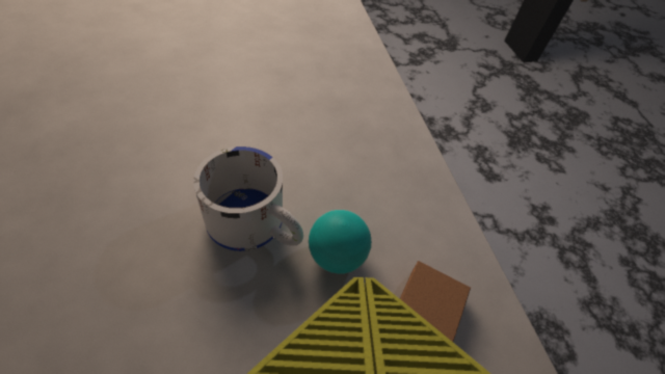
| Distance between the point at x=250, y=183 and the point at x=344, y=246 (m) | 0.132 |
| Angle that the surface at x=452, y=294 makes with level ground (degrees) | 0 |
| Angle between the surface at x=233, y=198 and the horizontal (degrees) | 0 |
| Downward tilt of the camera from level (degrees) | 51 |
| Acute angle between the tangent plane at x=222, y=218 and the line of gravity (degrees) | 0 |
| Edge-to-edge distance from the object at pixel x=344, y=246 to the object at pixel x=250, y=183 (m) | 0.005 |
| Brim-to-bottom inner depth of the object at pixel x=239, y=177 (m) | 0.058 |
